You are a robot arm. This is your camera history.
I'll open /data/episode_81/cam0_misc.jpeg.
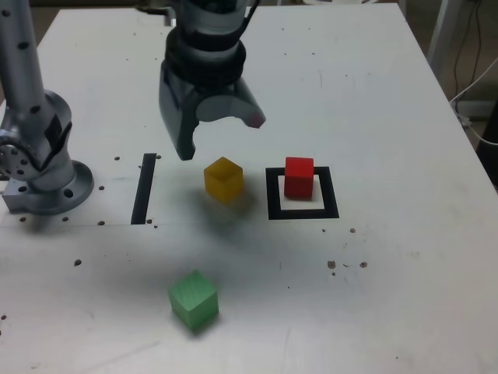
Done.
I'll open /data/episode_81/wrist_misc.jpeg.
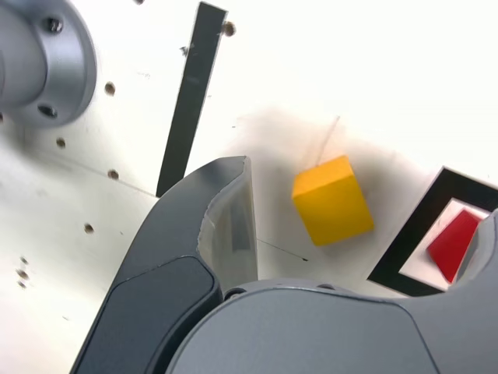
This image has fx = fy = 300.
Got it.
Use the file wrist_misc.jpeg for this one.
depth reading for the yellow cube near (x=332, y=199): 18.5 centimetres
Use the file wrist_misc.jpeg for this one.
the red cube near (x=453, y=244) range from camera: 22.0 centimetres
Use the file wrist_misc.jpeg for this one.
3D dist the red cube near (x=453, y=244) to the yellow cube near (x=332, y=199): 11.0 centimetres
